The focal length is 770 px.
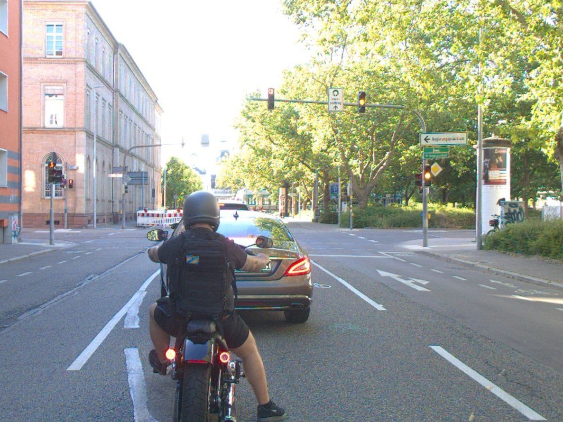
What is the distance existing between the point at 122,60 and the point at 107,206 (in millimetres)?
12851

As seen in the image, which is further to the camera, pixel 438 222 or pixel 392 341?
pixel 438 222

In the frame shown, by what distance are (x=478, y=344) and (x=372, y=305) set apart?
10.8 feet

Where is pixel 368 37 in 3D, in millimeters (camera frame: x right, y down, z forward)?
(2679, -5123, 23845)

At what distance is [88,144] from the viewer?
48.9m

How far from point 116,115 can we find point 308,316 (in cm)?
5228

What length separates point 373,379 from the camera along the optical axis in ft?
23.2

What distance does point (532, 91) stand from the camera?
2139cm

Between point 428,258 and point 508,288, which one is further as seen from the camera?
point 428,258

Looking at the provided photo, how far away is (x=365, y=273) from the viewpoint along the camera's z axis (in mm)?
18011

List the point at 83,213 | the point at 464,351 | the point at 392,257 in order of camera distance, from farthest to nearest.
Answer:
the point at 83,213
the point at 392,257
the point at 464,351

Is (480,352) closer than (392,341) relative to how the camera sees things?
Yes

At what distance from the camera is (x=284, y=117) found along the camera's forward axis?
70447 millimetres

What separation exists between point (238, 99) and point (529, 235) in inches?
2120

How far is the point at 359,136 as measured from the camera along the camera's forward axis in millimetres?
54598

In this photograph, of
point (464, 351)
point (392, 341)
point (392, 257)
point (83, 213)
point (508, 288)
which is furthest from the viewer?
point (83, 213)

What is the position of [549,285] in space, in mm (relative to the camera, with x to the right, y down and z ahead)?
(5666, 1509, 16605)

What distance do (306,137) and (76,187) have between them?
96.5ft

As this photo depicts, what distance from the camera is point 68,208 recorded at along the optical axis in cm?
4731

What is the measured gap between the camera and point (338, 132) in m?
59.4

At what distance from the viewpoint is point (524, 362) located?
7921 millimetres

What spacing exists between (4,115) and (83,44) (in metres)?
20.3

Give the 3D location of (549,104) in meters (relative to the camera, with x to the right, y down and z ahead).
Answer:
(7.33, -2.79, 21.37)
